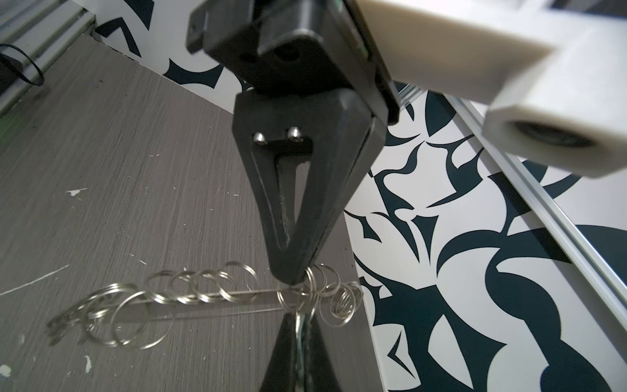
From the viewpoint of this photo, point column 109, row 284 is 0.285 meters away.
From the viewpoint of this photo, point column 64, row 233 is 0.281 meters away.
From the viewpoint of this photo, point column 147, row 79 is 0.475 meters away.
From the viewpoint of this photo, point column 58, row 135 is 0.327 meters away.
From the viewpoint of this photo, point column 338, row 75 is 0.073 meters away.
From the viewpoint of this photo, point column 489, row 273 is 0.433 meters away.
